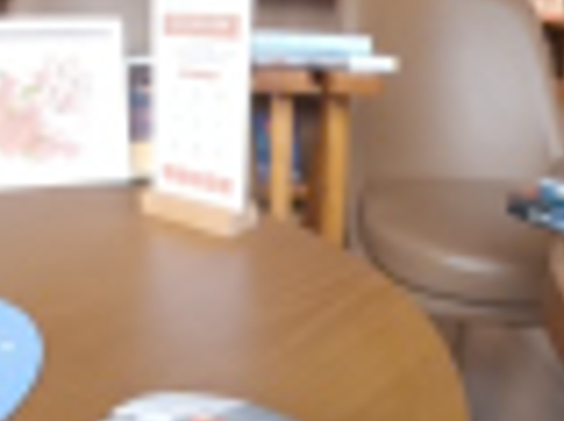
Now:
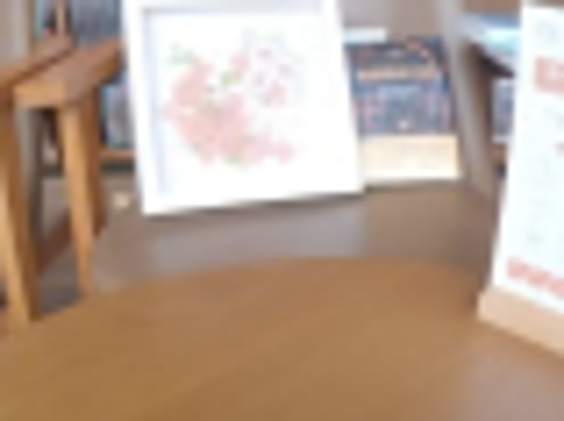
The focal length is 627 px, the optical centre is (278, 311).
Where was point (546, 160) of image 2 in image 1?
[174, 85]
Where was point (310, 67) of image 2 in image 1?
[96, 82]
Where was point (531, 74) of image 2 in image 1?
[162, 27]
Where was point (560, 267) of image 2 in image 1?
[193, 163]
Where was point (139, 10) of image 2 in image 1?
out of view
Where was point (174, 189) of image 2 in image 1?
out of view
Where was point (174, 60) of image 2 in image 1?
out of view
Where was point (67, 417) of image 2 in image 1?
out of view
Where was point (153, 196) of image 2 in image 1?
out of view
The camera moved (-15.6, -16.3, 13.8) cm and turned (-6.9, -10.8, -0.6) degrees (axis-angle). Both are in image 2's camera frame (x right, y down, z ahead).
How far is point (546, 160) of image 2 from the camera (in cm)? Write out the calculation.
In image 1: (174, 85)
Lens distortion: too large to triangulate
Depth by eye ~ 35.2 cm
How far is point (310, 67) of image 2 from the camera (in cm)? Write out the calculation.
In image 1: (96, 82)
Lens distortion: too large to triangulate
Depth by eye ~ 78.7 cm
